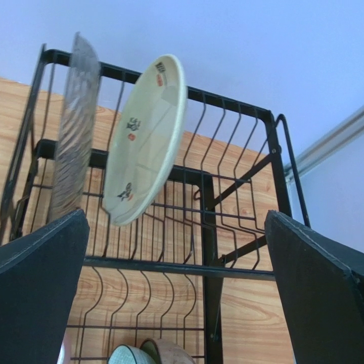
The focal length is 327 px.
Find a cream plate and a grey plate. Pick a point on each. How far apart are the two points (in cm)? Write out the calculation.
Cream plate: at (146, 140), depth ~ 28.7 cm
Grey plate: at (75, 129), depth ~ 20.2 cm
Gap across the image ~ 3.6 cm
Depth gap = 28.7 - 20.2 = 8.5 cm
Total distance = sqrt(gap across the image**2 + depth gap**2) = sqrt(3.6**2 + 8.5**2) = 9.2 cm
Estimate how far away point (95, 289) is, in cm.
46.1
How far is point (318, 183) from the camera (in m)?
0.67
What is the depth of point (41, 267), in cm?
10.0
